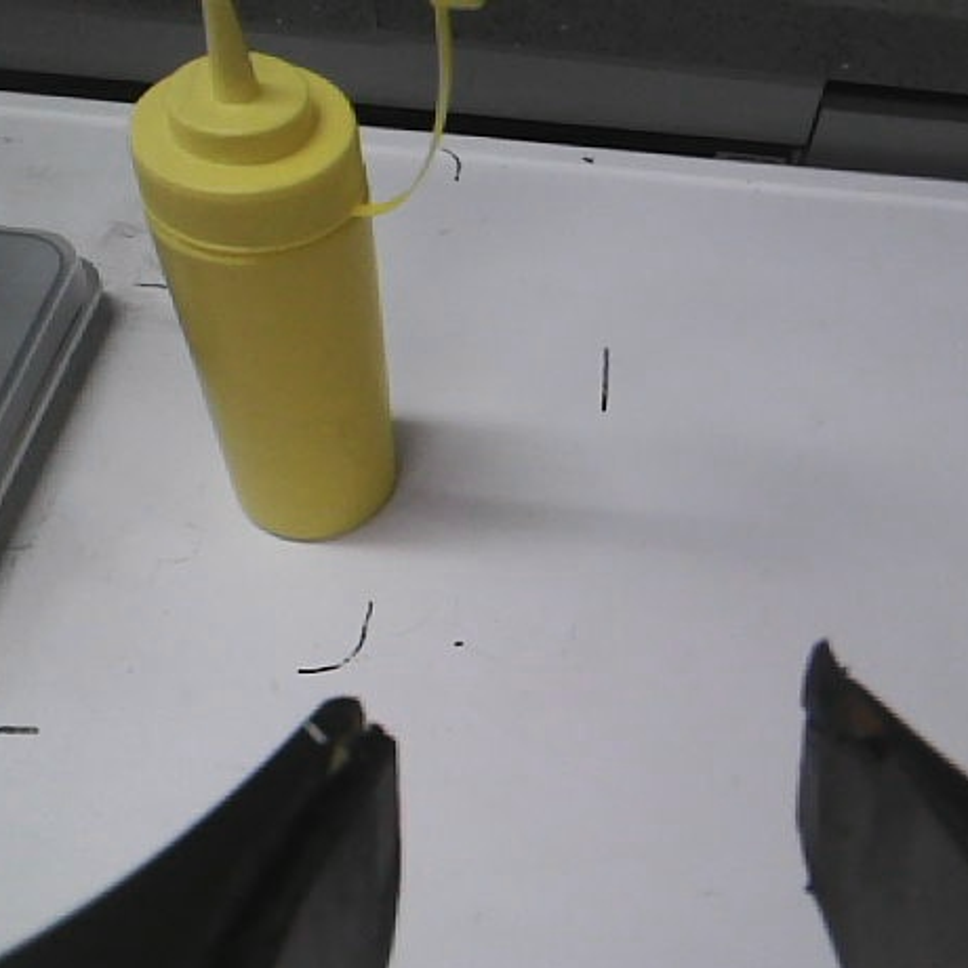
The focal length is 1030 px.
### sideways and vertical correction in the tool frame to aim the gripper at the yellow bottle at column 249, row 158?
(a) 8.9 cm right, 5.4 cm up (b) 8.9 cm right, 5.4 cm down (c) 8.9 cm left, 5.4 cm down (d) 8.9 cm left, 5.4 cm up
d

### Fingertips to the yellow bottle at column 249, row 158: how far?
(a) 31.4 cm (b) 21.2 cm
b

